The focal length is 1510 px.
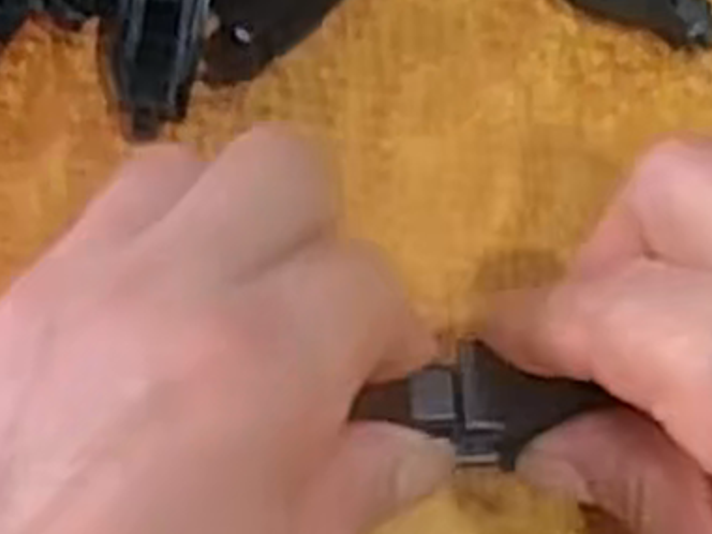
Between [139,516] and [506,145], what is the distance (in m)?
0.152

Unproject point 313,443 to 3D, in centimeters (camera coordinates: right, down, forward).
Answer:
(-0.7, 2.8, 23.9)

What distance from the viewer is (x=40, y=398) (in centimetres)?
23.9

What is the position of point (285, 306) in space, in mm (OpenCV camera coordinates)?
(-12, 6, 245)

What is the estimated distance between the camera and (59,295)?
250 mm

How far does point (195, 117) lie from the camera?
13.35 inches

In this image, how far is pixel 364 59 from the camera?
0.352m

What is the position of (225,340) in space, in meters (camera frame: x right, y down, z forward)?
(-0.020, 0.011, 0.232)

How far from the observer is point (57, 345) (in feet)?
0.795

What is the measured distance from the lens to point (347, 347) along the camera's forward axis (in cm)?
25.0

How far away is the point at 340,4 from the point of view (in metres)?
0.358

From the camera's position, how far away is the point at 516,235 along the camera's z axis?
1.102 ft

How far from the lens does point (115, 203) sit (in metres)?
0.268

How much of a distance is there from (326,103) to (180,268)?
0.350 ft

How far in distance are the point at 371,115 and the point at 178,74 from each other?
0.045m
